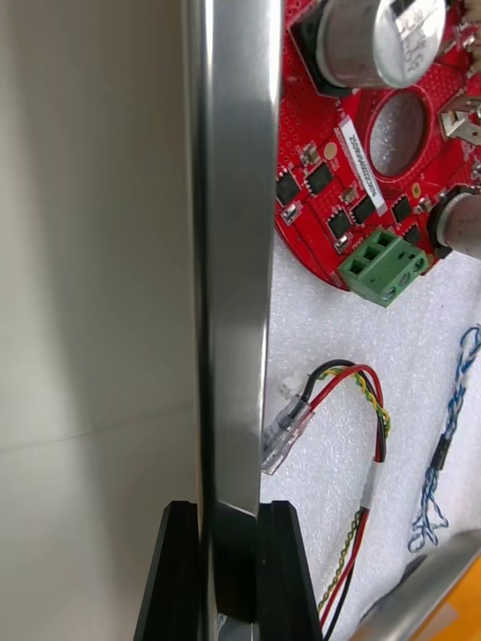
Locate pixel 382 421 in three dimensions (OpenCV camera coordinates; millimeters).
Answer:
(77, 52, 201)

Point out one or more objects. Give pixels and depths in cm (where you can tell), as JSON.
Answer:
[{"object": "metal tray", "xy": [236, 249]}, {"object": "circuit board", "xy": [340, 169]}, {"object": "bench", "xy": [89, 300], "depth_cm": 10.3}]

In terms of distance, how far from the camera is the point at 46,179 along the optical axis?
0.09 meters

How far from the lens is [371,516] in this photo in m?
0.24

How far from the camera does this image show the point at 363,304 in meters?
0.16

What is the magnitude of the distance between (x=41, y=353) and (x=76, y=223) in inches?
1.37

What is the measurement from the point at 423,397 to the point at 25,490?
0.639 ft

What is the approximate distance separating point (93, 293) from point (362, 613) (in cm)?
33.8

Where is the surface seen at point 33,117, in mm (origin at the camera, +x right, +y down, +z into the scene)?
(-42, -43, 83)

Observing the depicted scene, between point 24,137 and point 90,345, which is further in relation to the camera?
point 90,345

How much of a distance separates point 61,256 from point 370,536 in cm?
25.6

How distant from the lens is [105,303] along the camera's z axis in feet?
0.35

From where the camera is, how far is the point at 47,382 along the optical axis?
4.17 inches

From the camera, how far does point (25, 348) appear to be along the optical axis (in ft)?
0.33

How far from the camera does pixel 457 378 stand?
8.98 inches

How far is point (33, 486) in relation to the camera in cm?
11.5

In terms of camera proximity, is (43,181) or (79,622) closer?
(43,181)
